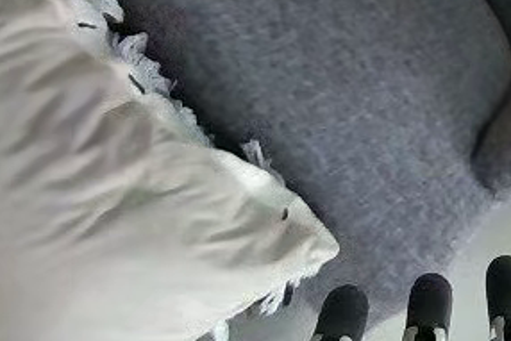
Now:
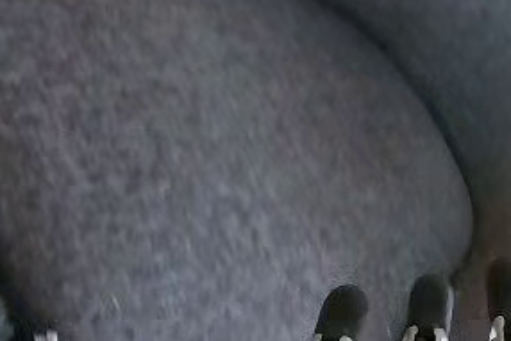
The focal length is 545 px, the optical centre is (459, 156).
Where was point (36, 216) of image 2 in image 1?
[221, 61]
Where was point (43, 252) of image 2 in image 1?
[233, 85]
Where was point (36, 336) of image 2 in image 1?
[243, 143]
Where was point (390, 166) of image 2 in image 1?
[439, 9]
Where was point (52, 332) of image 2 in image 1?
[254, 139]
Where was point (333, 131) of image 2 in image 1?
out of view
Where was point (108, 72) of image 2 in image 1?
out of view
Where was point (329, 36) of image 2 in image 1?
out of view
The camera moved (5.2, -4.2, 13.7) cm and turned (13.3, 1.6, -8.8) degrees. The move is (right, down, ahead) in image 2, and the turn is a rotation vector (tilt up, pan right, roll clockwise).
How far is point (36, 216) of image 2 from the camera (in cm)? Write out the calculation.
Same point in image 1: (221, 61)
Lens distortion: small
Corrected for the turn = (221, 61) rotated by (-13.3, -1.6, 8.8) degrees = (215, 152)
Disparity in x = 215 - 36 = 179 px
Pixels from centre = 215 - 459 = -244 px
Depth = (focal length * move right - pixels from centre * move ahead) / disparity = (545 * 5.2 - (-244) * 13.7) / 179 = (2834 - (-3342.8)) / 179 = 6176.8 / 179 = 34.5 cm
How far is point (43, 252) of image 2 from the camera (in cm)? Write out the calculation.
Same point in image 1: (233, 85)
Lens distortion: small
Corrected for the turn = (233, 85) rotated by (-13.3, -1.6, 8.8) degrees = (221, 176)
Disparity in x = 221 - 43 = 178 px
Pixels from centre = 221 - 459 = -238 px
Depth = (focal length * move right - pixels from centre * move ahead) / disparity = (545 * 5.2 - (-238) * 13.7) / 178 = (2834 - (-3260.6)) / 178 = 6094.6 / 178 = 34.2 cm
